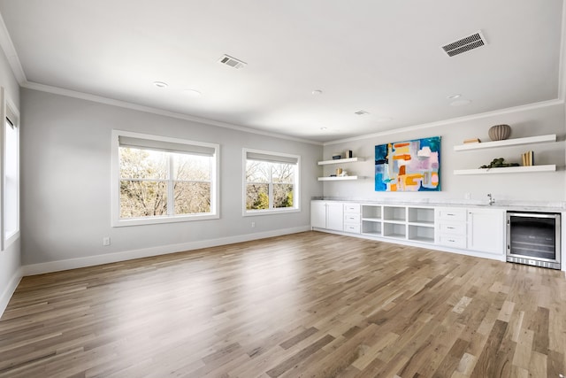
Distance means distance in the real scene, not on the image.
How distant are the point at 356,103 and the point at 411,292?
9.55 ft

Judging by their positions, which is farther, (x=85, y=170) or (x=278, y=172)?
(x=278, y=172)

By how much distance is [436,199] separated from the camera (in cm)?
553

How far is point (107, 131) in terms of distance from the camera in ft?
13.7

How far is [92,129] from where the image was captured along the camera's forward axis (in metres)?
4.05

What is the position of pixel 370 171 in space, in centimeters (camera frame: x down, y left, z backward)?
(-44, -219, -661)

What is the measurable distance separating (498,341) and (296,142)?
18.9 feet

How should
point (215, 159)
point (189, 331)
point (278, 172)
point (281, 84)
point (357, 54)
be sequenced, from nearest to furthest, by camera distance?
point (189, 331)
point (357, 54)
point (281, 84)
point (215, 159)
point (278, 172)

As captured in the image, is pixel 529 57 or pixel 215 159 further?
pixel 215 159

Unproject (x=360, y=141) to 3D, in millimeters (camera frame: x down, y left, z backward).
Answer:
(-1234, -2000, -6859)

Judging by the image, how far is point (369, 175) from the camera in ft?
21.8

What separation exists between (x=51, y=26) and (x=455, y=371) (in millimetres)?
4094

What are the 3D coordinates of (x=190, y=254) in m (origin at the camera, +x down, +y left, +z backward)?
(1.16, 1.63, -4.69)

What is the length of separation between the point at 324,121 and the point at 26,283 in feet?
17.0

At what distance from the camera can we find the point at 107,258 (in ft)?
13.6

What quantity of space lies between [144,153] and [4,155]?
201 centimetres

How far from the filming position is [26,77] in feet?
11.1

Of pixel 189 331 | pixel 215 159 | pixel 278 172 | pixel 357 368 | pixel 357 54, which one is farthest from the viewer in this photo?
pixel 278 172

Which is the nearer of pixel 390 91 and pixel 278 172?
pixel 390 91

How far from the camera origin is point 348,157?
270 inches

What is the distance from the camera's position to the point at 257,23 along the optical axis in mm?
2281

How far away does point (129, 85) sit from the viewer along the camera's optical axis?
3.63 meters

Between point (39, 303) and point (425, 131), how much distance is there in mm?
6687
